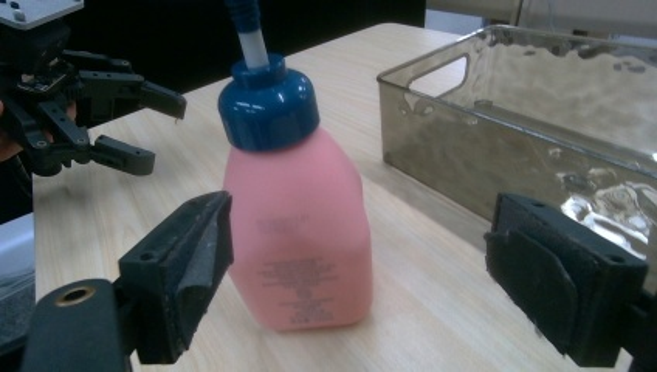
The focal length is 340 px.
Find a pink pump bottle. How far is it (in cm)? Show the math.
Location: (299, 273)
Endpoints: (227, 167), (347, 158)
Size in pixels = √((347 − 227)² + (167 − 158)²) = 120 px
True size ≈ 5.1 cm
Distance = focal length × true size ÷ size in pixels = 340 × 5.1 ÷ 120 = 14.4 cm
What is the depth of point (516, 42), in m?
0.303
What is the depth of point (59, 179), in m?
0.345
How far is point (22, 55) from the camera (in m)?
0.234
